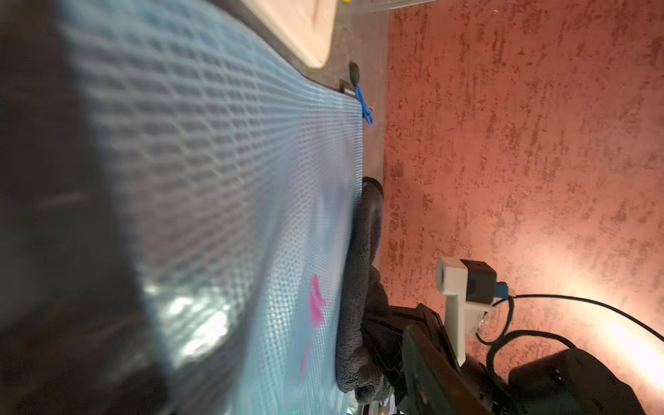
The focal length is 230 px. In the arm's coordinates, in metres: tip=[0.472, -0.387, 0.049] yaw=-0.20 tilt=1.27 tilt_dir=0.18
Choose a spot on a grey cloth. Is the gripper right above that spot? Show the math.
Grey cloth: pixel (360, 376)
Going straight down, the gripper lands at: (265, 322)
Error right in the picture: about 0.127 m
Error up in the picture: about -0.124 m
Picture right, in the arm's axes = (cos(yaw), sin(yaw)) = (cos(-0.20), sin(-0.20)) = (0.980, -0.199)
Picture up, in the arm's axes = (-sin(yaw), cos(yaw)) = (0.199, 0.980)
Move = error right * picture right + error up * picture up = 0.127 * (0.980, -0.199) + (-0.124) * (0.199, 0.980) = (0.100, -0.147) m
Goal = tip + move = (0.472, -0.387) + (0.100, -0.147) = (0.572, -0.534) m
Distance to move = sqrt(0.100^2 + (-0.147)^2) = 0.178 m
Lined up (within 0.02 m)? 0.178 >= 0.02, so no
